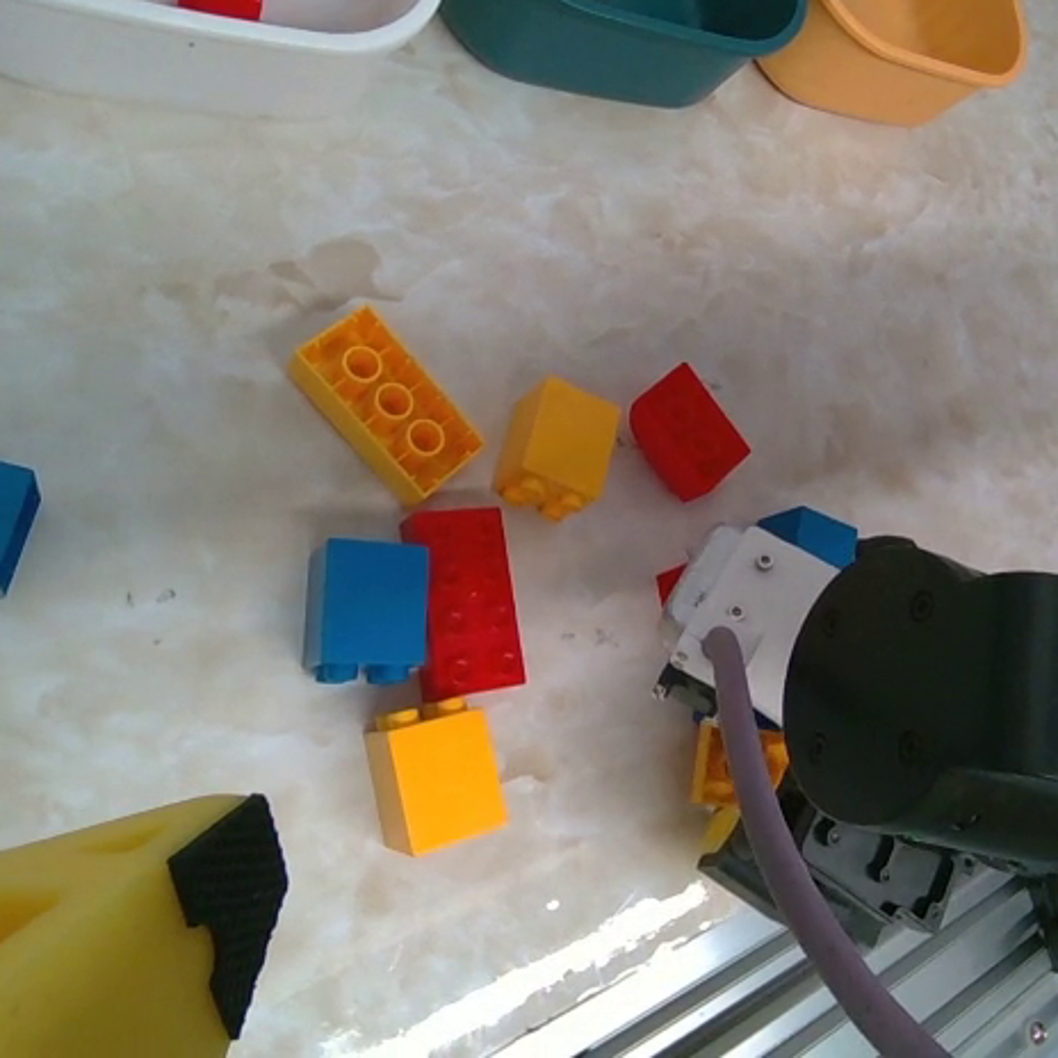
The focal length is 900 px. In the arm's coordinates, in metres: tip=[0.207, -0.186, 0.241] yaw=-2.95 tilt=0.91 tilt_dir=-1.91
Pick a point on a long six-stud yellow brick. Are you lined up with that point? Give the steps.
Long six-stud yellow brick: at (388, 402)
Where the gripper would land, going straight down: (272, 802)
Offset right in the image ≈ 0.018 m
Offset up in the image ≈ 0.133 m
Image right, in the arm's axes = (cos(yaw), sin(yaw)) = (cos(-2.95), sin(-2.95)) = (-0.982, -0.190)
Image up, in the arm's axes = (-sin(yaw), cos(yaw)) = (0.190, -0.982)
Move = offset right · image right + offset up · image up = 0.018 · (-0.982, -0.190) + 0.133 · (0.190, -0.982) = (0.008, -0.134) m
Target = tip + move = (0.207, -0.186) + (0.008, -0.134) = (0.215, -0.320) m
Length of the move = √(0.008² + (-0.134)²) = 0.134 m
Lined up (within 0.02 m)? 0.134 ≥ 0.02, so no
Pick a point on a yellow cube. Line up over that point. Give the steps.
Yellow cube: at (434, 778)
Where the gripper would land, going straight down: (272, 802)
Offset right in the image ≈ 0.040 m
Offset up in the image ≈ 0.007 m
Image right, in the arm's axes = (cos(yaw), sin(yaw)) = (cos(-2.95), sin(-2.95)) = (-0.982, -0.190)
Image up, in the arm's axes = (-sin(yaw), cos(yaw)) = (0.190, -0.982)
Move = offset right · image right + offset up · image up = 0.040 · (-0.982, -0.190) + 0.007 · (0.190, -0.982) = (-0.038, -0.014) m
Target = tip + move = (0.207, -0.186) + (-0.038, -0.014) = (0.169, -0.200) m
Length of the move = √((-0.038)² + (-0.014)²) = 0.040 m
Lined up already (within 0.02 m)? 0.040 ≥ 0.02, so no
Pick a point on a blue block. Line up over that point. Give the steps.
Blue block: at (365, 609)
Where the gripper would land, going straight down: (272, 802)
Offset right in the image ≈ 0.014 m
Offset up in the image ≈ 0.057 m
Image right, in the arm's axes = (cos(yaw), sin(yaw)) = (cos(-2.95), sin(-2.95)) = (-0.982, -0.190)
Image up, in the arm's axes = (-sin(yaw), cos(yaw)) = (0.190, -0.982)
Move = offset right · image right + offset up · image up = 0.014 · (-0.982, -0.190) + 0.057 · (0.190, -0.982) = (-0.003, -0.059) m
Target = tip + move = (0.207, -0.186) + (-0.003, -0.059) = (0.204, -0.245) m
Length of the move = √((-0.003)² + (-0.059)²) = 0.059 m
Lined up already (within 0.02 m)? 0.059 ≥ 0.02, so no
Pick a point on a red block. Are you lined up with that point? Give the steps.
Red block: at (470, 598)
Where the gripper would land, going straight down: (272, 802)
Offset right in the image ≈ 0.051 m
Offset up in the image ≈ 0.067 m
Image right, in the arm's axes = (cos(yaw), sin(yaw)) = (cos(-2.95), sin(-2.95)) = (-0.982, -0.190)
Image up, in the arm's axes = (-sin(yaw), cos(yaw)) = (0.190, -0.982)
Move = offset right · image right + offset up · image up = 0.051 · (-0.982, -0.190) + 0.067 · (0.190, -0.982) = (-0.037, -0.075) m
Target = tip + move = (0.207, -0.186) + (-0.037, -0.075) = (0.170, -0.261) m
Length of the move = √((-0.037)² + (-0.075)²) = 0.084 m
Lined up (within 0.02 m)? 0.084 ≥ 0.02, so no
